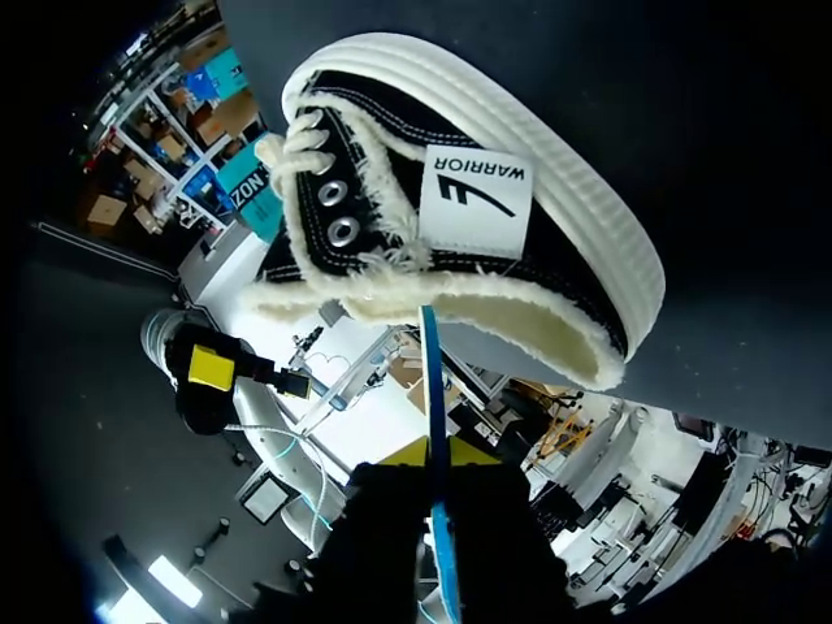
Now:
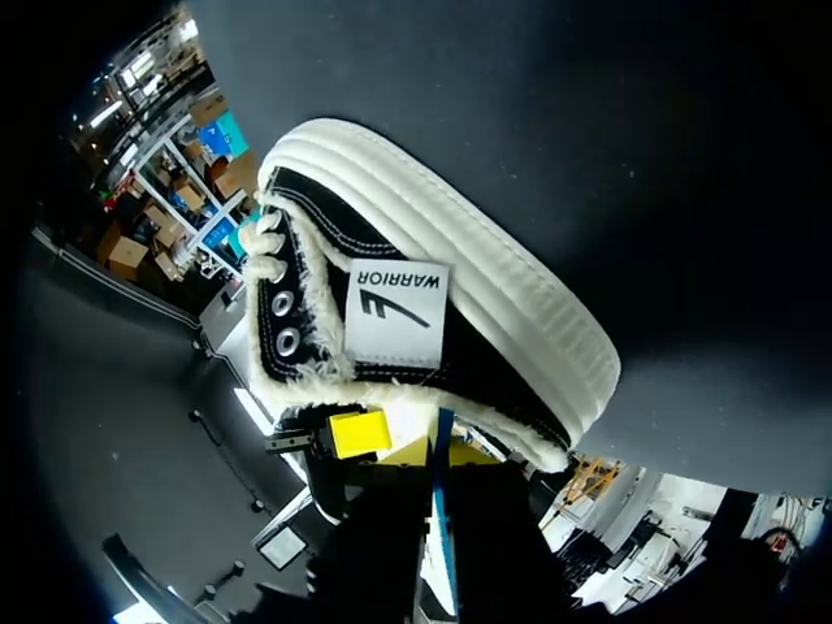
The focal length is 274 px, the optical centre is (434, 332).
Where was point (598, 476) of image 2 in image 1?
[571, 433]
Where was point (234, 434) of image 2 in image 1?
hidden
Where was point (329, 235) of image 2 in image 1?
[391, 127]
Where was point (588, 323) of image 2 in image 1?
[644, 239]
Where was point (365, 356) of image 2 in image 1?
[443, 244]
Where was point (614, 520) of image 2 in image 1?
[586, 478]
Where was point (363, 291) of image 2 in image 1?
[441, 177]
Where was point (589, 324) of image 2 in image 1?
[645, 241]
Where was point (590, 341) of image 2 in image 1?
[647, 257]
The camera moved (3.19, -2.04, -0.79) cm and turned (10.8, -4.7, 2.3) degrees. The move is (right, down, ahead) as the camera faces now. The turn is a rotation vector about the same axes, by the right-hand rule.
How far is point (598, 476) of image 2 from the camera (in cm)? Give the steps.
In image 1: (571, 433)
Lens distortion: too large to triangulate
Depth by eye ≈ 224.2 cm
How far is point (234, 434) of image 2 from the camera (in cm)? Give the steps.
In image 1: hidden, so can't triangulate
Depth by eye ≈ 254.1 cm
